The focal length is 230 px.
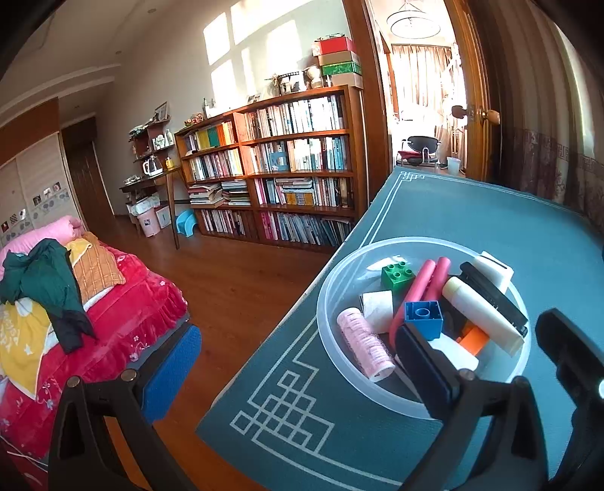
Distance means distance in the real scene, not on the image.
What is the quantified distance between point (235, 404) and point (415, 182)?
0.609 m

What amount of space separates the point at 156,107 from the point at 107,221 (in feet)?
9.267

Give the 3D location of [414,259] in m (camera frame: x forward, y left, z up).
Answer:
(0.266, -0.148, -0.002)

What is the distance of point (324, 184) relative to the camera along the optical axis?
1414 mm

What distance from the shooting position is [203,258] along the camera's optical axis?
181.2cm

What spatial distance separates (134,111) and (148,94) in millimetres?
481

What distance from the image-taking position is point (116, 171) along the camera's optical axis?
2.983 metres

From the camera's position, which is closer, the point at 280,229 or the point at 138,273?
the point at 138,273

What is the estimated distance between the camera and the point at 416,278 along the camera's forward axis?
0.218 metres

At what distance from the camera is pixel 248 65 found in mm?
1252

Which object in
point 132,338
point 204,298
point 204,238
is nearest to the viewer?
point 132,338

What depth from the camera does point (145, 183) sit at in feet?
6.125

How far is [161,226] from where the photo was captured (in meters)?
2.532

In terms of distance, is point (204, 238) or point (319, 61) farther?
point (204, 238)

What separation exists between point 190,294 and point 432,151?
3.022 m

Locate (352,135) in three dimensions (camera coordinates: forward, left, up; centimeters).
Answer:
(110.4, -29.6, 66.2)

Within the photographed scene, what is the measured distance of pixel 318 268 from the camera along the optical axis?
1.488m
